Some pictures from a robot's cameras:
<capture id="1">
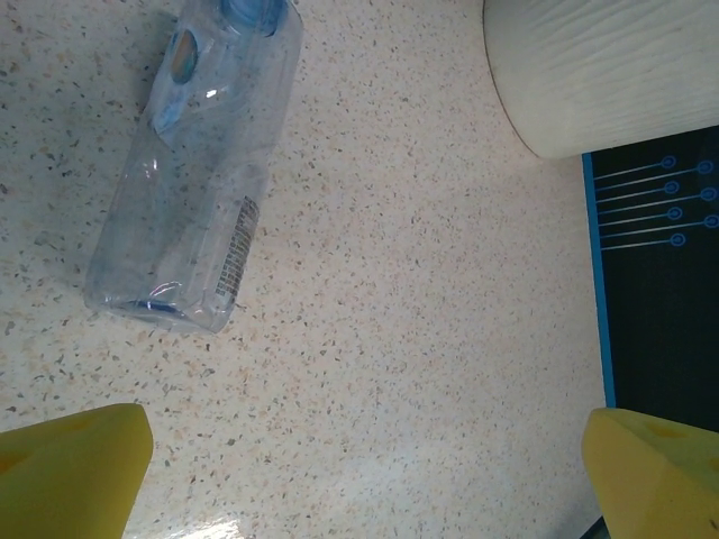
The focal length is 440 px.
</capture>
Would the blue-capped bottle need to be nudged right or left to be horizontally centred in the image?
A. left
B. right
B
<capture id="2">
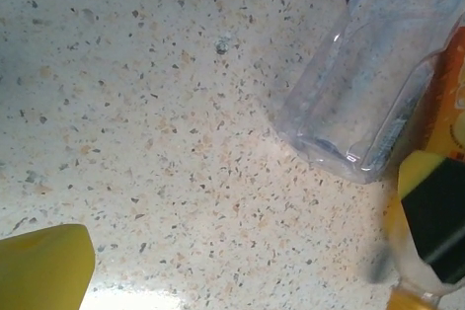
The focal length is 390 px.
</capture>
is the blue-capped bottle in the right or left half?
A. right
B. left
A
